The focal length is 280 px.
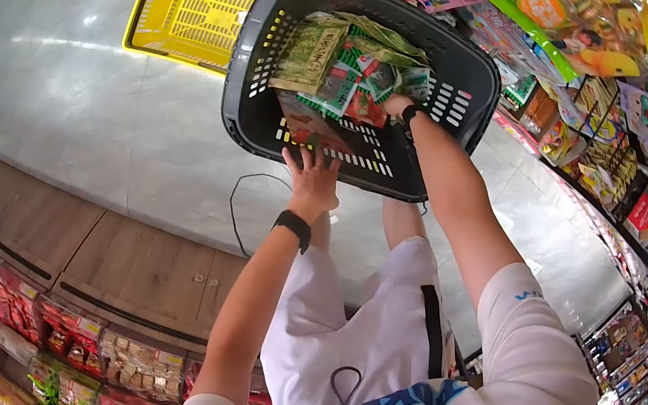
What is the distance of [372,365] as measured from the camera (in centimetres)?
43.1

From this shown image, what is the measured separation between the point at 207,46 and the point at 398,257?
2.722ft

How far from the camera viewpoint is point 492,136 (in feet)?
3.392

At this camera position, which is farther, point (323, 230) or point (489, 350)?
point (323, 230)

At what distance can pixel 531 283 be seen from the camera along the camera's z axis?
0.705 ft

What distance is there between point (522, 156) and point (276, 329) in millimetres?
1278

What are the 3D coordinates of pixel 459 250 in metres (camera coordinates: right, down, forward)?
(0.148, 0.051, 0.276)

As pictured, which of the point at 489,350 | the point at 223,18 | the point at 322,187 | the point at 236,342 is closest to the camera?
the point at 489,350

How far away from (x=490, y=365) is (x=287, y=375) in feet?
1.142

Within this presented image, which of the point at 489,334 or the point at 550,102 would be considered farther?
the point at 550,102

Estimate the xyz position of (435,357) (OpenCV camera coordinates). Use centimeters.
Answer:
(20.7, 28.5, 43.0)

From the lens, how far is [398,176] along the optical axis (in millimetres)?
654

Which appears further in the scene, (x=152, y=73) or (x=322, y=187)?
(x=152, y=73)

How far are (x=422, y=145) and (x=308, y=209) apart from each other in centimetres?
21.2

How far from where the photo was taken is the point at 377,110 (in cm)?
80.4

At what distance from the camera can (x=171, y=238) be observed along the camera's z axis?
114.7cm

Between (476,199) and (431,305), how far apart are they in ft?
0.896

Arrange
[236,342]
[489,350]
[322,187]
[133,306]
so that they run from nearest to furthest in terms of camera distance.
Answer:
[489,350] → [236,342] → [322,187] → [133,306]

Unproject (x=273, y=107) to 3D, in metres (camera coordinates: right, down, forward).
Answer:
(-0.121, -0.226, 0.630)

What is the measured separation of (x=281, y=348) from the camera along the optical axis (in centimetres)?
43.8

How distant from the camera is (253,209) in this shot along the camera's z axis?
102.6 cm

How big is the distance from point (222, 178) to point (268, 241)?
28.16 inches

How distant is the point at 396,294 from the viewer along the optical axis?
0.502 metres
